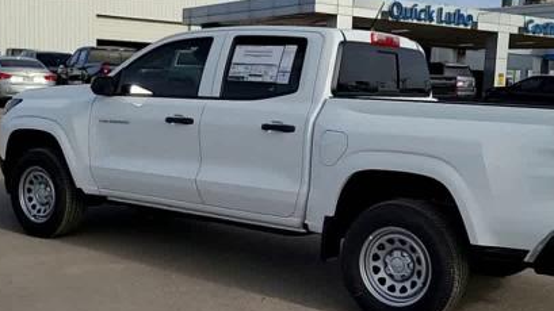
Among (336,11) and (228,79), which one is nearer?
(228,79)

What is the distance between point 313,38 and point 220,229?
2.81 metres

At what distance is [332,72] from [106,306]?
7.15 ft

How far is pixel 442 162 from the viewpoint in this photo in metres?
4.58

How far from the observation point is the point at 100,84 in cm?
643

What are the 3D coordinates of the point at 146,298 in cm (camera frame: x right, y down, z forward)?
(-88, 97, 537)

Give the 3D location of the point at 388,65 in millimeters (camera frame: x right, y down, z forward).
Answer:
(863, -700, 6057)

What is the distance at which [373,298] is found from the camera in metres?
4.94

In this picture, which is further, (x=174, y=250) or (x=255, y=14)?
(x=255, y=14)

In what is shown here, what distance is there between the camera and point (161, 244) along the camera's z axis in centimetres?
700

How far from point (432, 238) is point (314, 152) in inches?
39.6

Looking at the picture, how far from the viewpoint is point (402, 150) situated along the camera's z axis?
15.5 ft

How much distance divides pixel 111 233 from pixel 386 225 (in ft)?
11.1

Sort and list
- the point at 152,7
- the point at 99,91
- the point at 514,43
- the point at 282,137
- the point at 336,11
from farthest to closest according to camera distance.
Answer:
1. the point at 152,7
2. the point at 514,43
3. the point at 336,11
4. the point at 99,91
5. the point at 282,137

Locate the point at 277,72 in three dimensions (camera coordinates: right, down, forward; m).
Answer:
(0.00, -0.59, 5.60)

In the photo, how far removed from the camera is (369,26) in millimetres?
30658

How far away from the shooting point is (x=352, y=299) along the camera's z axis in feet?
17.5

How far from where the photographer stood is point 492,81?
105ft

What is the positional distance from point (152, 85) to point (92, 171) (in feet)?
2.98

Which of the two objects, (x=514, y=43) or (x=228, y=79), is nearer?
(x=228, y=79)

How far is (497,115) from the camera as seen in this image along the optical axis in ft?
14.4

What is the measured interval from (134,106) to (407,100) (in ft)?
8.10

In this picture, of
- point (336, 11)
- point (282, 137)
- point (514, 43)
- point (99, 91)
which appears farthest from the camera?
point (514, 43)
